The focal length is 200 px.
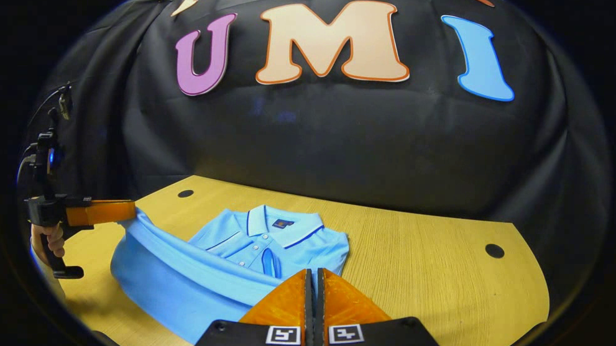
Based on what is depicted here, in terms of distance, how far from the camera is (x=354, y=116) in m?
0.430

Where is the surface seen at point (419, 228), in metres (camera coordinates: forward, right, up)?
(0.382, 0.253, -0.141)

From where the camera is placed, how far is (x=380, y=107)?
0.402 metres

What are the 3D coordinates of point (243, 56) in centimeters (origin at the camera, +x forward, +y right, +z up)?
(42.9, -17.6, 36.1)

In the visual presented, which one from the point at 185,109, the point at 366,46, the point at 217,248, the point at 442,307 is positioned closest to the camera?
the point at 442,307

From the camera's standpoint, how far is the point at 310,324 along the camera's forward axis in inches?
2.55

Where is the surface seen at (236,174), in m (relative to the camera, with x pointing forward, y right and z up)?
(0.604, -0.228, -0.004)

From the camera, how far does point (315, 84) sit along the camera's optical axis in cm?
42.5

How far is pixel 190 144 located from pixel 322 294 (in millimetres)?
692

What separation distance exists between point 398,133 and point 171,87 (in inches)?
29.63

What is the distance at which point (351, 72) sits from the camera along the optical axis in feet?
1.288

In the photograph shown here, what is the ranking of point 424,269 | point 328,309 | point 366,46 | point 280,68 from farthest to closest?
point 280,68, point 366,46, point 424,269, point 328,309

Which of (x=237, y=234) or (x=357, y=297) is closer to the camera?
(x=357, y=297)

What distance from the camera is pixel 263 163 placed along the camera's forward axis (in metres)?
0.555

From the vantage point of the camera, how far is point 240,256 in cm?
30.6

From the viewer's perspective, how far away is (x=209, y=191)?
576 millimetres

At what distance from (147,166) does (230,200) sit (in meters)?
0.557

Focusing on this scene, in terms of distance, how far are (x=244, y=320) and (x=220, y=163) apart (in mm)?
605

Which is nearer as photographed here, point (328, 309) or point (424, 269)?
point (328, 309)

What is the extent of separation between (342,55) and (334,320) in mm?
507

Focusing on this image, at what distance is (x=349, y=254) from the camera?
318mm

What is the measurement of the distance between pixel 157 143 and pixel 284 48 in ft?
2.166

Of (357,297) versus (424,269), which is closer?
(357,297)
